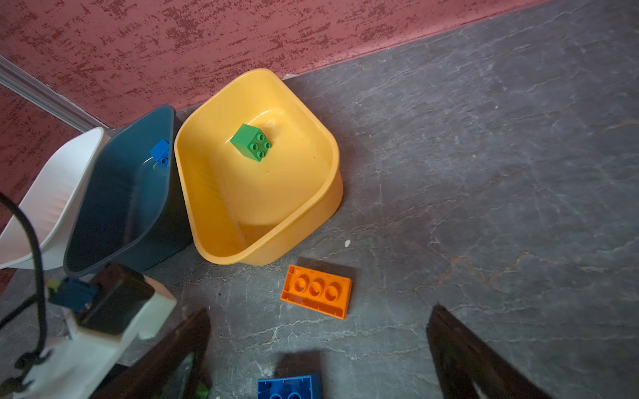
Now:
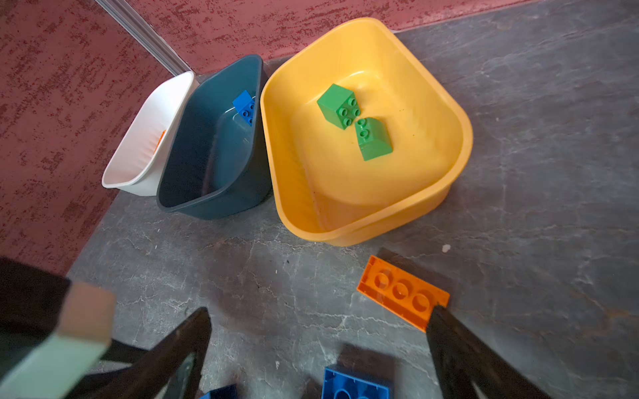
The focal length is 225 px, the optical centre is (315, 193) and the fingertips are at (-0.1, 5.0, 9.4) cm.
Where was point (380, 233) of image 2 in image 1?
[296, 243]
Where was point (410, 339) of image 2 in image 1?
[330, 328]
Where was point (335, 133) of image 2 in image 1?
[252, 165]
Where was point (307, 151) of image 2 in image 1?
[228, 186]
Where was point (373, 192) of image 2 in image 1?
[288, 210]
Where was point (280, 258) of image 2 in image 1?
[212, 293]
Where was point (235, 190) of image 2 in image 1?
[157, 237]
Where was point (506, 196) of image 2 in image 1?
[382, 192]
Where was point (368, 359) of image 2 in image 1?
[298, 359]
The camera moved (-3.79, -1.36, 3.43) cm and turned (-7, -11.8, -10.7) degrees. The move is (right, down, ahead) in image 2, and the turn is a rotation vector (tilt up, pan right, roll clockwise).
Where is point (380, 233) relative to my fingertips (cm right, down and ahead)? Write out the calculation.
Match in image 1: (296, 243)
Lens distortion: small
Corrected for the turn = (296, 243) rotated by (7, 11.8, 10.7) degrees = (336, 215)
Disparity in x = 336 - 380 = -44 px
Pixels from centre = 336 - 315 = 21 px
Depth = (focal length × move right - pixels from centre × move ahead) / disparity = (225 × (-3.79) - 21 × 3.43) / (-44) = (-852.75 - 72.03) / (-44) = -924.78 / (-44) = 21.0 cm
Right of the camera ≈ 6.1 cm
Down from the camera ≈ 3.5 cm
Offset = (right, down, depth) - fingertips = (6.1, 3.5, 21.0) - (-0.1, 5.0, 9.4) = (6.2, -1.5, 11.6) cm
Between the fingers? no
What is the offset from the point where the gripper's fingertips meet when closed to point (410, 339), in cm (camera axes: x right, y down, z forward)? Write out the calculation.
Match in image 1: (330, 328)
Lens distortion: small
Corrected for the turn = (330, 328) rotated by (7, 11.8, 10.7) degrees = (353, 300)
Disparity in x = 353 - 410 = -57 px
Pixels from centre = 353 - 315 = 38 px
Depth = (focal length × move right - pixels from centre × move ahead) / disparity = (225 × (-3.79) - 38 × 3.43) / (-57) = (-852.75 - 130.34) / (-57) = -983.09 / (-57) = 17.2 cm
Right of the camera ≈ 7.3 cm
Down from the camera ≈ 10.5 cm
Offset = (right, down, depth) - fingertips = (7.3, 10.5, 17.2) - (-0.1, 5.0, 9.4) = (7.4, 5.5, 7.8) cm
Between the fingers? no
